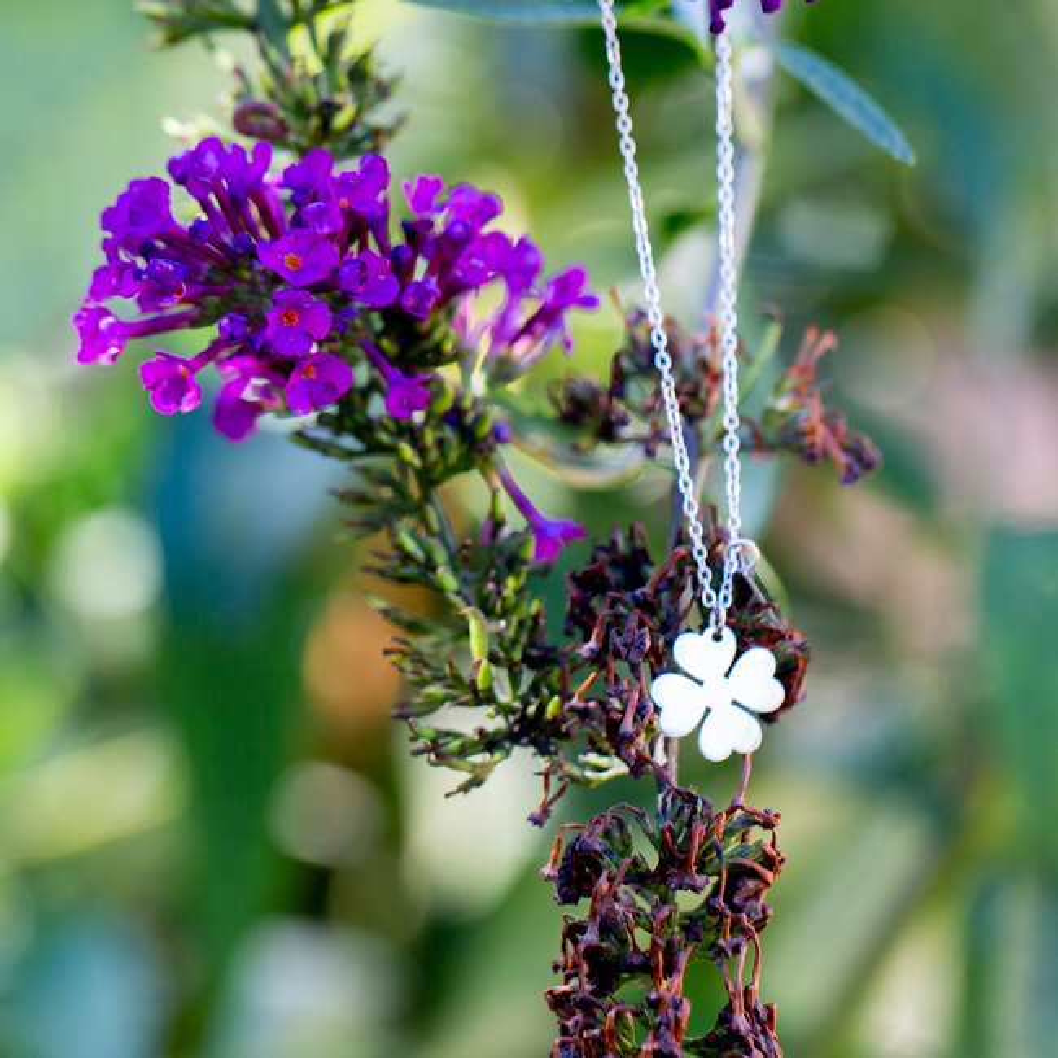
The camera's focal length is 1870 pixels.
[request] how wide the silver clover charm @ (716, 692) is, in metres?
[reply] 0.012 m
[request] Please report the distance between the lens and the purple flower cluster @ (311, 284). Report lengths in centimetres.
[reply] 17.6 cm
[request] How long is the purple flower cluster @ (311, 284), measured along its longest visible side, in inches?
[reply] 1.9 in
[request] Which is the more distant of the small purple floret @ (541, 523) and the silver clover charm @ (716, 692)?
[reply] the small purple floret
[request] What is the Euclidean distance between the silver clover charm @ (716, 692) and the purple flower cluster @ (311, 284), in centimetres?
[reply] 5.4 cm
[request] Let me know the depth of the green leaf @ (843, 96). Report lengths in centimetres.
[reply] 20.9 cm
